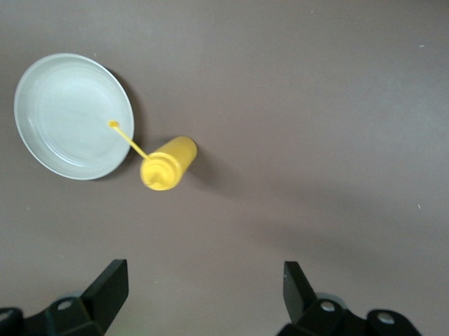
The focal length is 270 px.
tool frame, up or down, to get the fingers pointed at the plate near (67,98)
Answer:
up
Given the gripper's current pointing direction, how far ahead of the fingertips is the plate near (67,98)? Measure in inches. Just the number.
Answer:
11.9
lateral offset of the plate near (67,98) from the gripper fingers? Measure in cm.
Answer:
24.8 to the left
